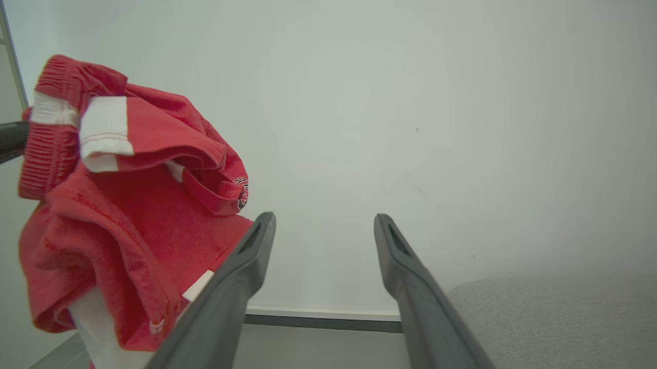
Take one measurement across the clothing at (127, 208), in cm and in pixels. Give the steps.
Real size ≈ 18.0 cm
Opposite edges: (97, 333), (156, 89)
Apparent size = √((156 − 97)² + (333 − 89)²) = 251 px
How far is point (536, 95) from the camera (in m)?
0.547
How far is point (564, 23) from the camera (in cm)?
49.6
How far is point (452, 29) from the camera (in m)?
0.538
